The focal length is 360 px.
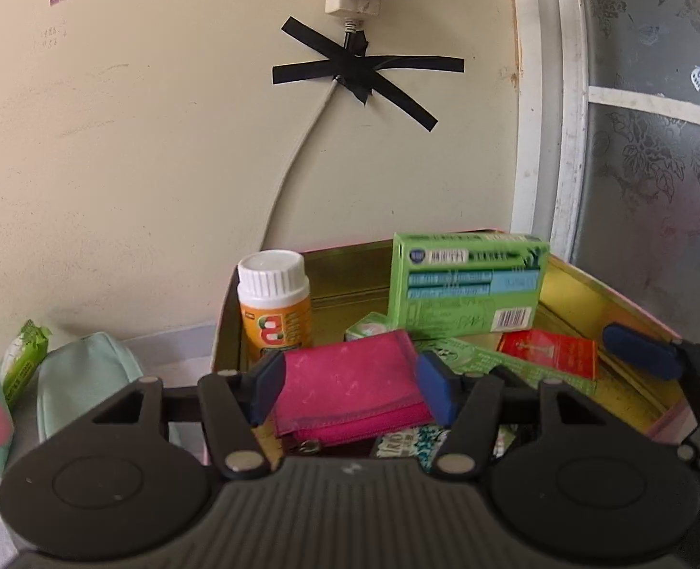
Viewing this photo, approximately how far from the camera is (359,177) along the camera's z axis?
1.286 ft

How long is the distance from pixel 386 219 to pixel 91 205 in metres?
0.34

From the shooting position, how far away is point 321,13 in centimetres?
29.5

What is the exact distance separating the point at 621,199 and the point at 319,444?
1.529 feet

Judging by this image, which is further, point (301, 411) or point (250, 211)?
point (250, 211)

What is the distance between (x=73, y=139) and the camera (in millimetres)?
255

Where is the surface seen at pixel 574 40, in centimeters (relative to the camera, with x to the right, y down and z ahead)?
(30.9, -33.1, 33.2)

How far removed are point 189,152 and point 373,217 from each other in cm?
22.1

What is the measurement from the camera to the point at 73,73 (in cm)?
22.4

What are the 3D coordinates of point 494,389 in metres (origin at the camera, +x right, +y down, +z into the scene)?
(0.042, 0.031, 0.096)

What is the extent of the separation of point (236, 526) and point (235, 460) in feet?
0.06

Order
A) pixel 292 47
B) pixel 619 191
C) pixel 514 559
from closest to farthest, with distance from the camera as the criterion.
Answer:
pixel 514 559
pixel 292 47
pixel 619 191

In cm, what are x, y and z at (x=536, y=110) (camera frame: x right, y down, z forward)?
(25.8, -23.8, 40.4)

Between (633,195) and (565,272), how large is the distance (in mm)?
194

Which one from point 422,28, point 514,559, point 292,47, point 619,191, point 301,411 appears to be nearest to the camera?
point 514,559

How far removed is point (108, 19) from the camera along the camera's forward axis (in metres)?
0.21

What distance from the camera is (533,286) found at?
0.27 m

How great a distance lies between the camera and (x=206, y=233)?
35.3 cm

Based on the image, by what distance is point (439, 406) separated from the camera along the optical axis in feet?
0.36

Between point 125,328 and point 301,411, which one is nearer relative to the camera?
point 301,411

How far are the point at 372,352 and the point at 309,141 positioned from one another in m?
0.24

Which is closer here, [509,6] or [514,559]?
[514,559]

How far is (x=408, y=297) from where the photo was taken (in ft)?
0.85
